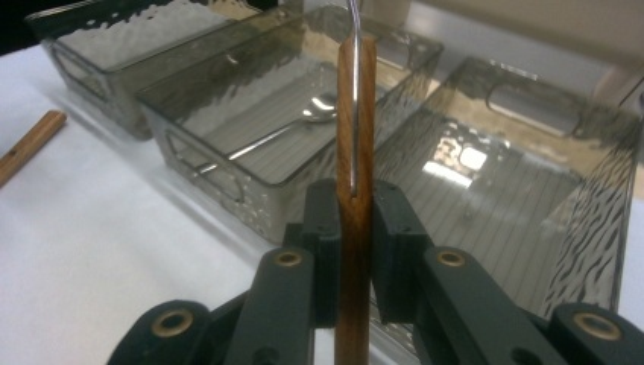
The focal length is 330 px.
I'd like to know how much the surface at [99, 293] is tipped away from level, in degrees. 0
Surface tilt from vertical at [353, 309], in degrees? 50
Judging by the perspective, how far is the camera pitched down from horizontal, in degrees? 49
